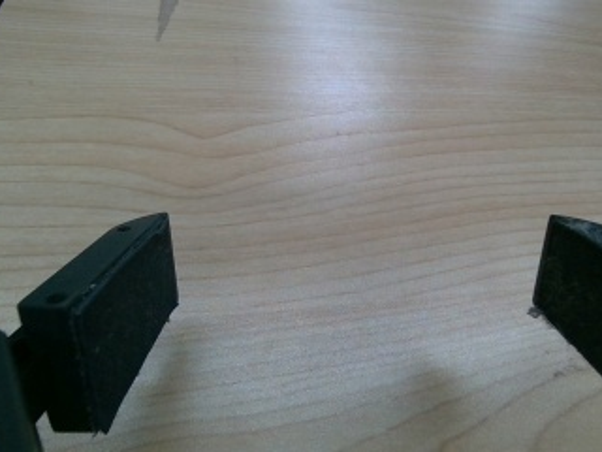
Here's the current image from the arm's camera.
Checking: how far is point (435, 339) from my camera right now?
0.117 m
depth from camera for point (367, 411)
0.104 m
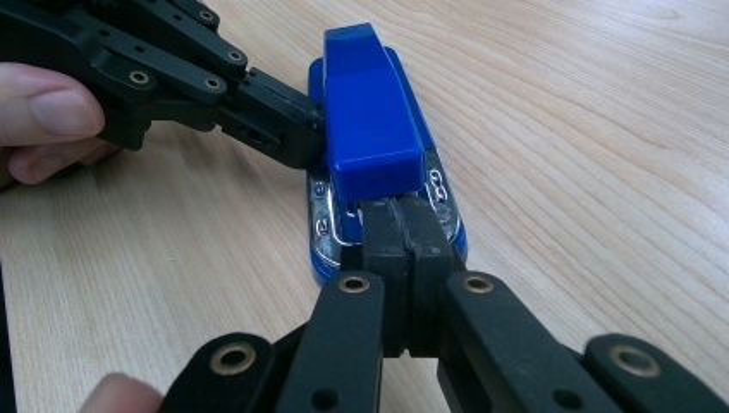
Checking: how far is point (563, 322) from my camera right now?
0.122 m
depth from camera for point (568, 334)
0.120 m
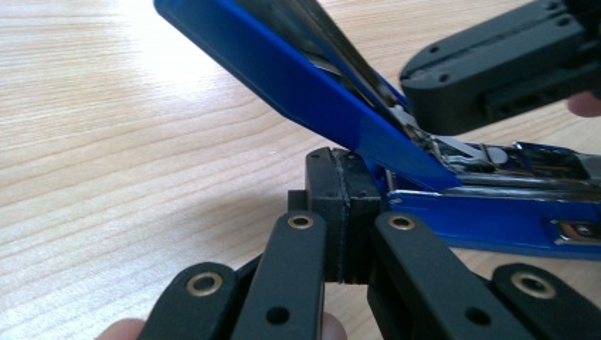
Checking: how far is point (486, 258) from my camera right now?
0.131 m
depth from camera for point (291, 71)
0.071 m
